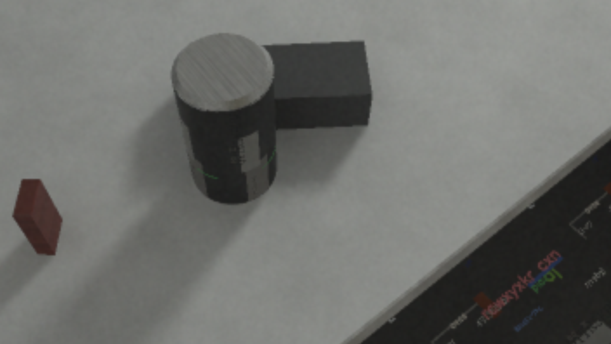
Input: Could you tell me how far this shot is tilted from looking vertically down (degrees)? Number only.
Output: 33
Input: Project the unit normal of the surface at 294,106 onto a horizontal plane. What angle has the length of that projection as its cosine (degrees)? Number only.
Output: 2
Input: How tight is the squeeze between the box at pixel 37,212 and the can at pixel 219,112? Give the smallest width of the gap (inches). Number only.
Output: 4.0
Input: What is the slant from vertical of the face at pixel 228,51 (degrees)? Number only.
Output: 90
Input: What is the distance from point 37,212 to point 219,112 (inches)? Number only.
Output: 5.8
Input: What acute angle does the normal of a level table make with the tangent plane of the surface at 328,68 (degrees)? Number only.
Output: 90
